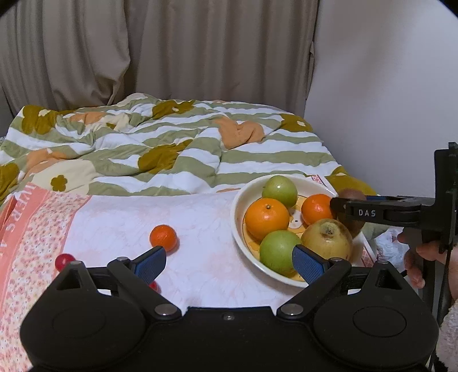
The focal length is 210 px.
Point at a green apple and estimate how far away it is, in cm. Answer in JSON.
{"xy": [279, 187], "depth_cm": 30.5}
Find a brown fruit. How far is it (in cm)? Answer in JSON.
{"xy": [353, 226], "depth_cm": 25.9}
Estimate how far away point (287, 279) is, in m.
0.219
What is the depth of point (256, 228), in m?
0.267
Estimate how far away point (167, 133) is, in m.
0.829
